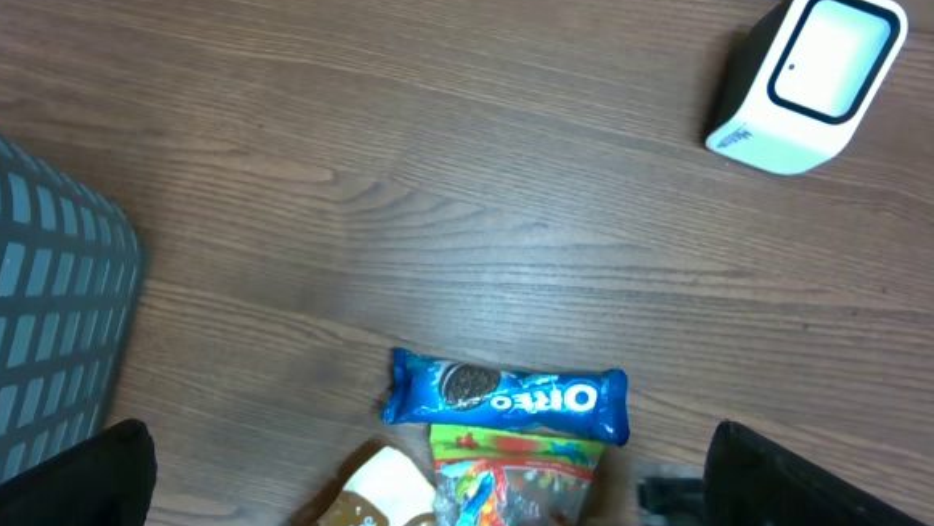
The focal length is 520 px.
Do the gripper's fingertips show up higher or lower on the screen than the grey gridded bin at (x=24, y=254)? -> Lower.
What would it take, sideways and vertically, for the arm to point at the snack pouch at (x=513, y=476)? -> Right by 6.8 centimetres, then down by 24.0 centimetres.
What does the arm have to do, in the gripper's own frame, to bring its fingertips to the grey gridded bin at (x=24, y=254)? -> Left by 18.5 centimetres, then down by 2.9 centimetres, then forward by 14.8 centimetres.
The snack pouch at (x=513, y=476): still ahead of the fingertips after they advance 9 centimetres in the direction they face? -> Yes.
